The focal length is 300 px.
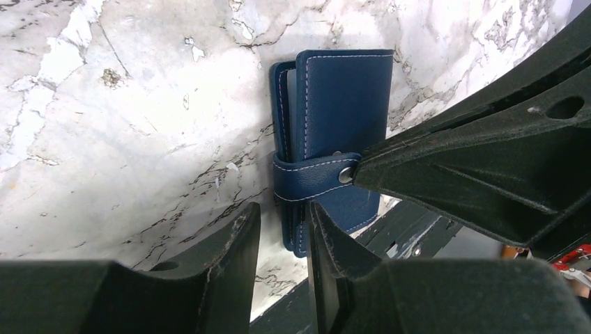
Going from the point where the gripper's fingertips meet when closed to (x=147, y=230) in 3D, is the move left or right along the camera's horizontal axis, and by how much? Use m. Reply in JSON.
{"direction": "left", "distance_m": 0.052}

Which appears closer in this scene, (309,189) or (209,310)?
(209,310)

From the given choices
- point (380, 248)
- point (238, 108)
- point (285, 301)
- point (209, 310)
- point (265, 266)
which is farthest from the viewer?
point (380, 248)

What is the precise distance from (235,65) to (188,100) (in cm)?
2.5

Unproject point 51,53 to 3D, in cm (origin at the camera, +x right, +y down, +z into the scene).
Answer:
(-7.0, -3.3, 8.4)

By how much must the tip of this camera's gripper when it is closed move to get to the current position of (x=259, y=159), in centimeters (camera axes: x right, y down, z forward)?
(-1.1, -2.4, -0.4)

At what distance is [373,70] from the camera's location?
14.8cm

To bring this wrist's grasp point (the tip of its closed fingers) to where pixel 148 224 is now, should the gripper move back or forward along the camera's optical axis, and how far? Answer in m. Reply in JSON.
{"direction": "back", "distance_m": 0.032}

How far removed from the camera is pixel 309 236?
12.5cm

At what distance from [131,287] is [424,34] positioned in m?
0.231

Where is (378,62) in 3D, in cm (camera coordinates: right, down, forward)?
(4.0, -5.4, 14.9)

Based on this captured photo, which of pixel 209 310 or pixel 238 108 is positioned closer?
pixel 209 310

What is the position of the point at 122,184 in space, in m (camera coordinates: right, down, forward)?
(-0.063, 0.005, 0.107)

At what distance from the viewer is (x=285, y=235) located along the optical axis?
0.512 ft

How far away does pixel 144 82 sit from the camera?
10.2cm

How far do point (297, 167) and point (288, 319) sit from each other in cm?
12.1

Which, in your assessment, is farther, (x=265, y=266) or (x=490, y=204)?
(x=265, y=266)

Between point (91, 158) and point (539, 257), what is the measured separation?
0.577 ft

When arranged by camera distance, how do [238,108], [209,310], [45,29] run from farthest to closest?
[238,108] > [45,29] > [209,310]

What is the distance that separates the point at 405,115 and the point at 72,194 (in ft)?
0.671

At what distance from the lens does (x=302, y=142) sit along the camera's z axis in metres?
0.134

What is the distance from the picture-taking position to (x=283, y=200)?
14.3cm

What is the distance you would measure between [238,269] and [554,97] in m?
0.117

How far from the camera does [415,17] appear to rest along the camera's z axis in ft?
0.641

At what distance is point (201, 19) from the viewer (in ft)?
0.355

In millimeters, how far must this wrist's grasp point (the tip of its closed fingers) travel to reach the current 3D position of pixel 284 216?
4

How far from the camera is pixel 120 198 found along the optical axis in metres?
0.108
